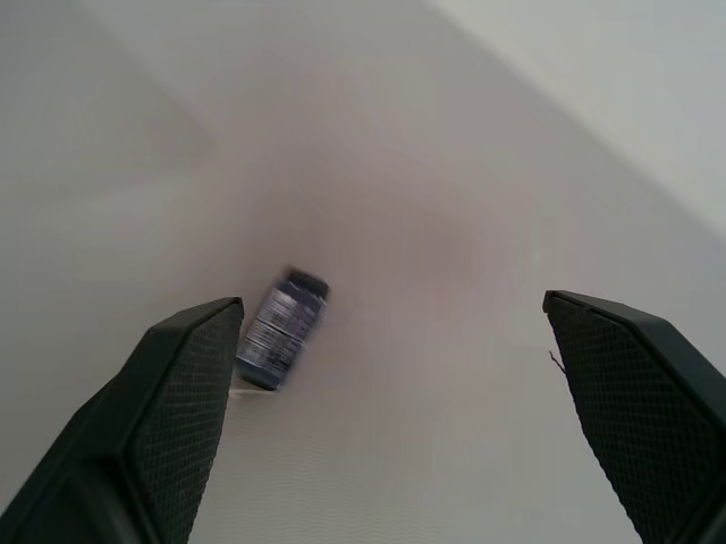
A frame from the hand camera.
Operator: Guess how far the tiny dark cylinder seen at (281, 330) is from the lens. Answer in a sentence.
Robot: The tiny dark cylinder seen at (281, 330) appears at a camera distance of 114 millimeters.
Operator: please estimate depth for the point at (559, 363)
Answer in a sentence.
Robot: The distance between the lens and the point at (559, 363) is 88 millimeters.
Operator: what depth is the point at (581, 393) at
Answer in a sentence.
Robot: The distance between the lens and the point at (581, 393) is 88 millimeters.
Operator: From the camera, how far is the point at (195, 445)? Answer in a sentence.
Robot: The distance from the camera to the point at (195, 445) is 73 millimeters.
